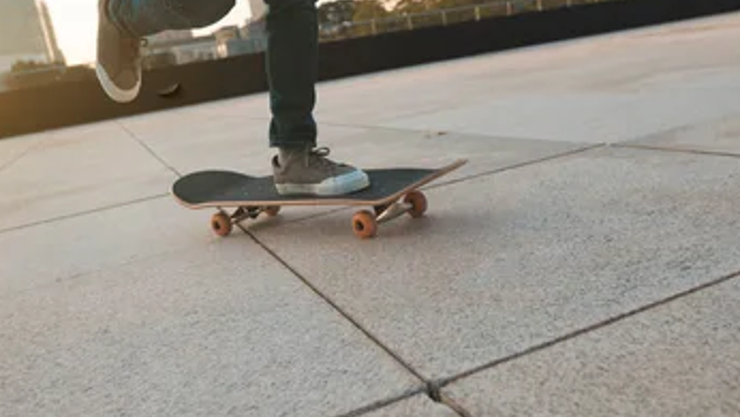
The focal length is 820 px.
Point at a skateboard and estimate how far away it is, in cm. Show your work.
Pixel: (268, 199)
Edges: (172, 195), (465, 163)
Apparent size = √((465 - 172)² + (195 - 163)²) = 295 px
Real size ≈ 72.9 cm
Depth = focal length · real size / apparent size = 820 · 72.9 / 295 = 202.6 cm
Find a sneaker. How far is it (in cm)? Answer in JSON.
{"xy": [116, 56], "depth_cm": 218.9}
